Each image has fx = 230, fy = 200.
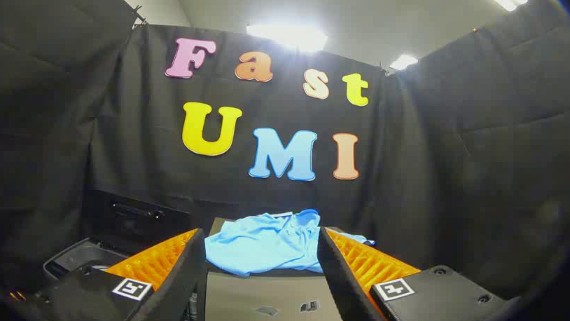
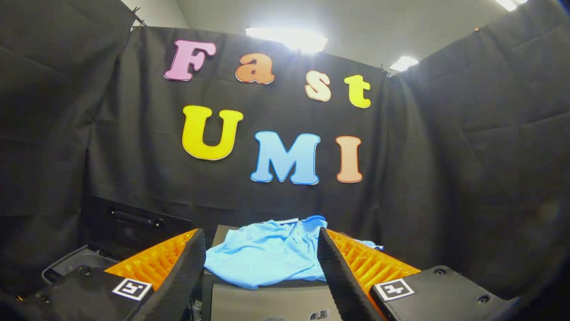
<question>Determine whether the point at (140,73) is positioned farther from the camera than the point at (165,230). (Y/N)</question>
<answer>Y</answer>
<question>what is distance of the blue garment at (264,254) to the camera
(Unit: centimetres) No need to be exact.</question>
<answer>39</answer>
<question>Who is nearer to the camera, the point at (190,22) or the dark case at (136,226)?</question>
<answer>dark case at (136,226)</answer>
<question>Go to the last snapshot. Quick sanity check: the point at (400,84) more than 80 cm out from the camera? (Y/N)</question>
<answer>Y</answer>
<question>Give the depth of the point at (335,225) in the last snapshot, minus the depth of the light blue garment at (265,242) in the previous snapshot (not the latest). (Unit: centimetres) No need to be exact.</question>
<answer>74</answer>
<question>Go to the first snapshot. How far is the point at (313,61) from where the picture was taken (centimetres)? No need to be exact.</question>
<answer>137</answer>
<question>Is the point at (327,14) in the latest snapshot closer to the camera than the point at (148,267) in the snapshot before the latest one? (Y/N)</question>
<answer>N</answer>
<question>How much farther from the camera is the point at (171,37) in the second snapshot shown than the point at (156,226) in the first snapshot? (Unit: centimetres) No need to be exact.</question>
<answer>56</answer>
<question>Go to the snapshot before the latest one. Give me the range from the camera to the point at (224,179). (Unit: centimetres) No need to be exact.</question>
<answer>115</answer>
